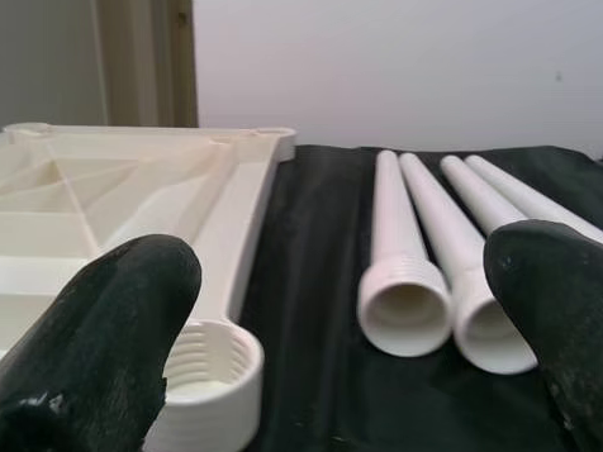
The distance between the lens and the point at (275, 252) is 39.1 centimetres.
The range from the camera to the point at (177, 320) is 8.5 centimetres.
The camera depth at the point at (120, 413) is 6.7 centimetres.
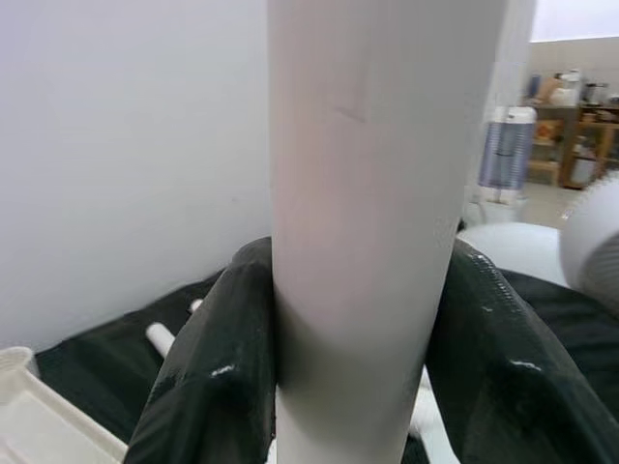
The distance between the lens and the point at (390, 291) is 6.3 centimetres.
The range from the camera to the point at (100, 422) is 43.6 centimetres.
The camera depth at the point at (246, 326) is 6.0 centimetres.
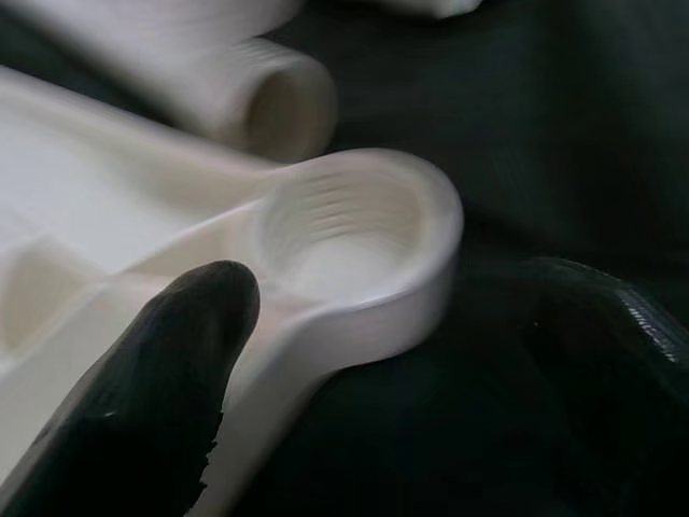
The distance between the lens and the point at (382, 430) is 10.6 centimetres.
The range from the camera to the point at (410, 368) is 11.5 centimetres.
The camera depth at the point at (207, 309) is 7.8 centimetres.
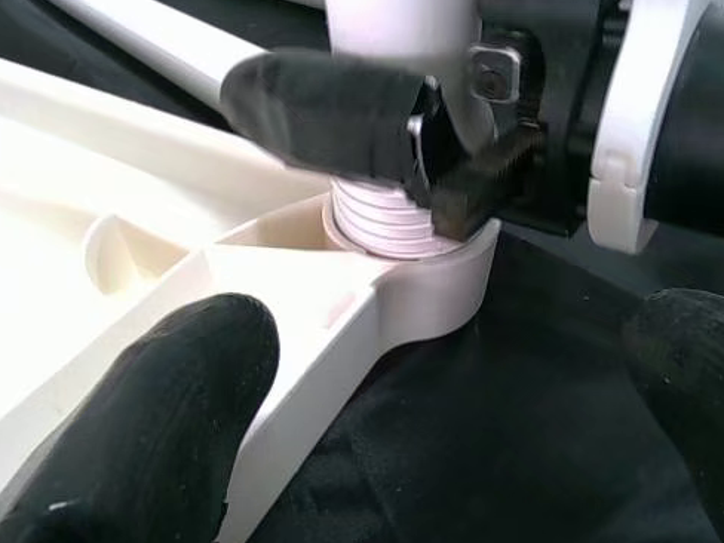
The distance between the lens and the point at (208, 471) is 7.2 centimetres.
The range from the camera to the point at (560, 163) is 11.8 centimetres.
The camera depth at the point at (557, 6) is 11.2 centimetres.
